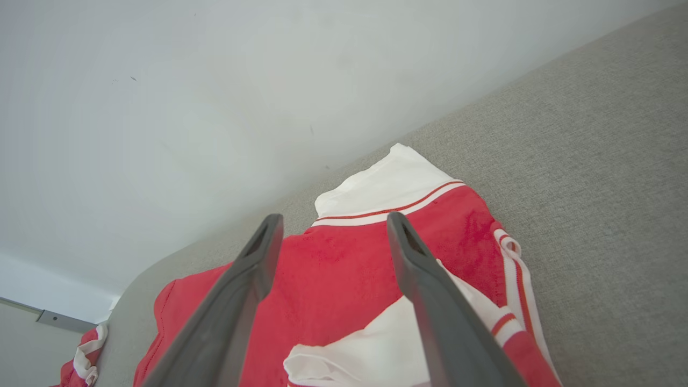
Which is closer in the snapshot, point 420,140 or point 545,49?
point 420,140

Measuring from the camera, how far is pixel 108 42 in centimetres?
38.6

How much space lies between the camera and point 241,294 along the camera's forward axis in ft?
0.243

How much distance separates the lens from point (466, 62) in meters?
0.403

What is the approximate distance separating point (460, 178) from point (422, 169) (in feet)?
0.134

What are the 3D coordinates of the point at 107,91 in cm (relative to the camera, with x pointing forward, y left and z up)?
(44.0, 40.7, 21.0)

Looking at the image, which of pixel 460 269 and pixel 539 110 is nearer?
pixel 460 269

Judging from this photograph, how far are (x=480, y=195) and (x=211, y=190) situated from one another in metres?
0.570

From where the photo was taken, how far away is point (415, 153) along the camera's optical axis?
0.950 feet

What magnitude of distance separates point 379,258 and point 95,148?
0.639 m

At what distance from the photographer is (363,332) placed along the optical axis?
184 millimetres

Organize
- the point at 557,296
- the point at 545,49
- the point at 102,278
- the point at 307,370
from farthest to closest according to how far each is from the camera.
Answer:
the point at 102,278 → the point at 545,49 → the point at 307,370 → the point at 557,296

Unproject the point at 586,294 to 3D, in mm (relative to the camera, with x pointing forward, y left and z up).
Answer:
(138, -132, -45)

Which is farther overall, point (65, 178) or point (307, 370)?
point (65, 178)

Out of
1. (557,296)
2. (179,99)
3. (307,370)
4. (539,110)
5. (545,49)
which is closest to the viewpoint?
(557,296)

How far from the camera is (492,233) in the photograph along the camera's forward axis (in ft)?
0.580

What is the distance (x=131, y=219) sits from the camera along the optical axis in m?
0.679

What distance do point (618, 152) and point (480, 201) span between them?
9.8 cm

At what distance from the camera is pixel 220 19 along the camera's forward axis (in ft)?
1.204

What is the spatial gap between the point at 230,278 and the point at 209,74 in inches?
18.09

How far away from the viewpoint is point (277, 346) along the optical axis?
0.751ft

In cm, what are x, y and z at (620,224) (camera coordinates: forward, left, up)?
(14.8, -16.3, -0.7)

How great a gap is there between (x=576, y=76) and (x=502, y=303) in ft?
0.784
